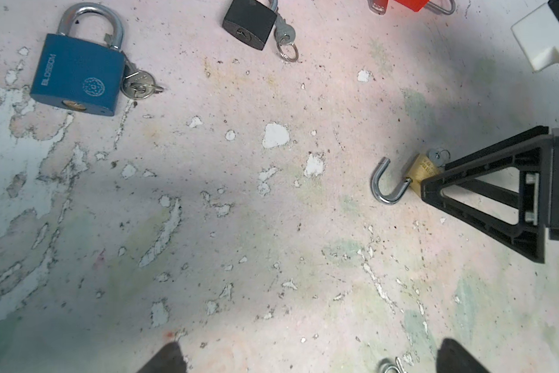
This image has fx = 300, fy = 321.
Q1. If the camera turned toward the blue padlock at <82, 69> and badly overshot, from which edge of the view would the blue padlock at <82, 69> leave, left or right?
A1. right

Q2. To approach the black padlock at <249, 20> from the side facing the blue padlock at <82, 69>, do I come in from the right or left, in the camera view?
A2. left

